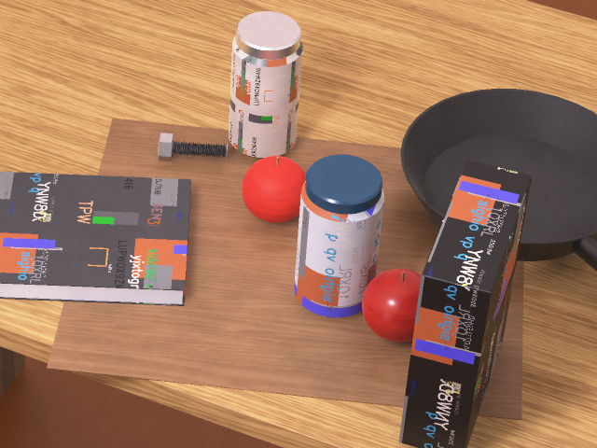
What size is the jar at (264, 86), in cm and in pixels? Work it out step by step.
Physical size ≈ 15.1 cm
Opposite edges: (261, 158), (269, 12)
Size in pixels = √((269 - 261)² + (158 - 12)²) = 146 px
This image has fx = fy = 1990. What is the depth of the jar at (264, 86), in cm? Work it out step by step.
Distance from the camera = focal length · physical size / size in pixels = 1990 · 15.1 / 146 = 205.8 cm
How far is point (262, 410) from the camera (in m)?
1.776
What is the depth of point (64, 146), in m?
2.033
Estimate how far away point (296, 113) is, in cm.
201.6
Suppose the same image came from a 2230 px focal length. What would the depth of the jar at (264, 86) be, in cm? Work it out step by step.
Distance from the camera = focal length · physical size / size in pixels = 2230 · 15.1 / 146 = 230.6 cm
